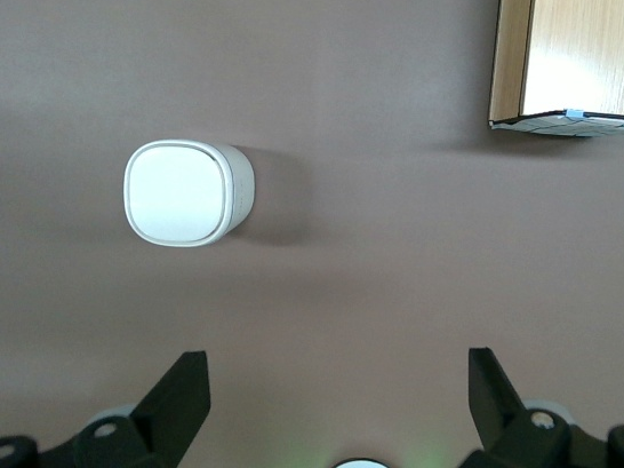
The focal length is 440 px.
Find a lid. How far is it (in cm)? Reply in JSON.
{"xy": [176, 187], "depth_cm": 52.4}
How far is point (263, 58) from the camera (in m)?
0.638
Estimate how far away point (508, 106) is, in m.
0.547
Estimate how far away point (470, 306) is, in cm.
67.3
